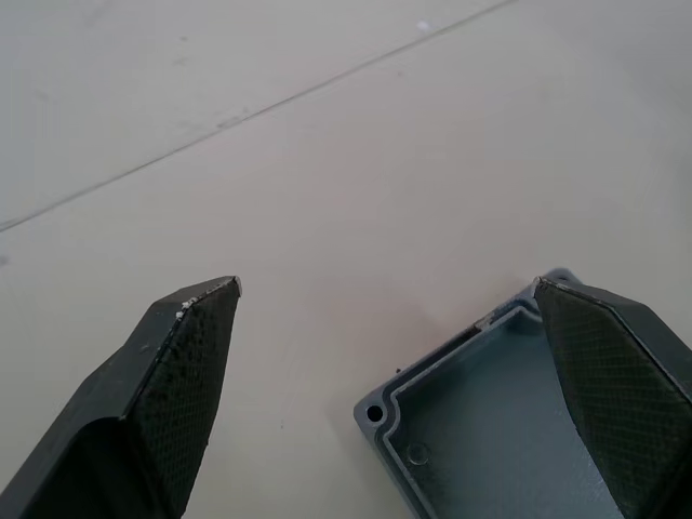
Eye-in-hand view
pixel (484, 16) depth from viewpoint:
0.233 m
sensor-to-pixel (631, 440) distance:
0.064 m
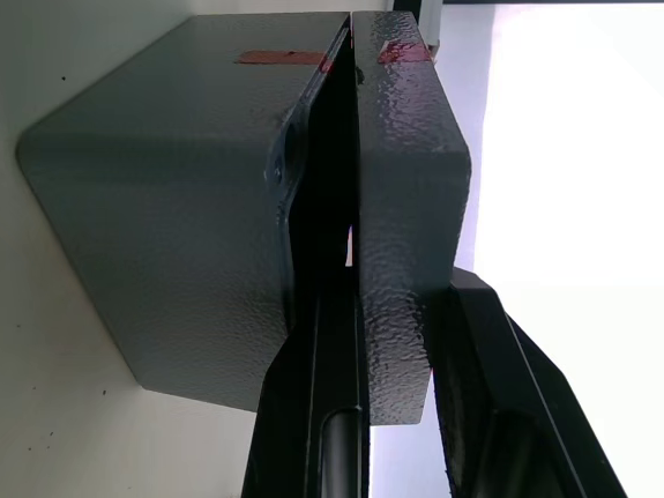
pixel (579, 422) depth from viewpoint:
0.061 m
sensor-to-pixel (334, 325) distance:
0.075 m
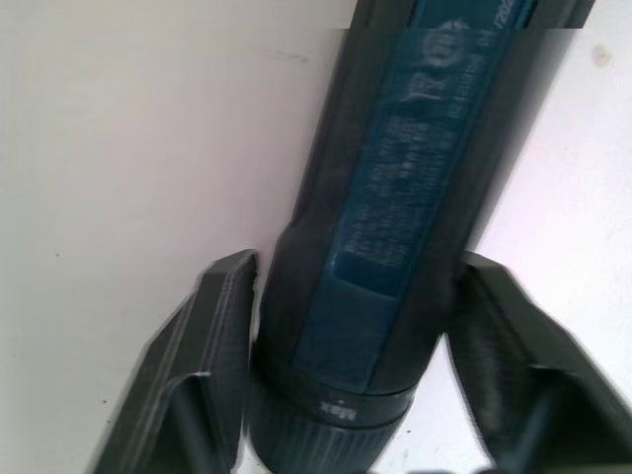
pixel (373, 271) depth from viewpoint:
0.071 m
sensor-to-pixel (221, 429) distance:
0.067 m
